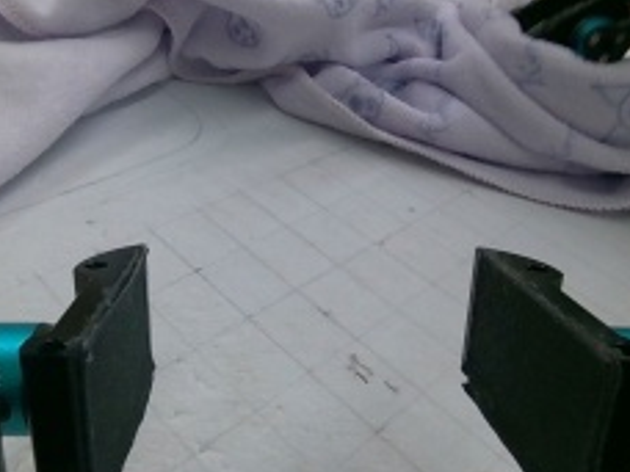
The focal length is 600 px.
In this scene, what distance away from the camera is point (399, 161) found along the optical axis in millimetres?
258

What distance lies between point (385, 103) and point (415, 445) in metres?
0.155

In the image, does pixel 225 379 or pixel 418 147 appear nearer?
pixel 225 379

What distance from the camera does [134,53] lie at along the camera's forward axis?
0.244m

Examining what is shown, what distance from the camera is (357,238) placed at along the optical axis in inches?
8.26

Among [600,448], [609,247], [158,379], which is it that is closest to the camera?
[600,448]

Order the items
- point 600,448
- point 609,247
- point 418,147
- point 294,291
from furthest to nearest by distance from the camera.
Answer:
1. point 418,147
2. point 609,247
3. point 294,291
4. point 600,448

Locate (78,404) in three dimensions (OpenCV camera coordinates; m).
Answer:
(-0.027, 0.020, 0.066)

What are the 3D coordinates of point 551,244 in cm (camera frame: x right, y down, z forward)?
(8.6, 0.3, 23.0)

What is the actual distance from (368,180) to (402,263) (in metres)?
0.049

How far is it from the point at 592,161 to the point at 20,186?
218 millimetres

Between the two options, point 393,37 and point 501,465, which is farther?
point 393,37

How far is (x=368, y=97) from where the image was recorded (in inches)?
10.24

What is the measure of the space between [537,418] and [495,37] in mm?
206

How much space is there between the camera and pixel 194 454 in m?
0.133

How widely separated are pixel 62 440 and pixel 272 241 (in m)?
0.135

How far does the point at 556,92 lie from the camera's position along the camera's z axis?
25.0 centimetres

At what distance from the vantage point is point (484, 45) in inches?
10.19

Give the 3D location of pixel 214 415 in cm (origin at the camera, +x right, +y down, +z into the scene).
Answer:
(-2.5, 4.4, 14.2)

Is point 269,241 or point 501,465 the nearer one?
point 501,465

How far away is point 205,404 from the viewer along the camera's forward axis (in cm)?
14.4

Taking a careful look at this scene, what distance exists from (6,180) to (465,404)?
0.161 meters

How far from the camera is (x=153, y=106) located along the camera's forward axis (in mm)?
255
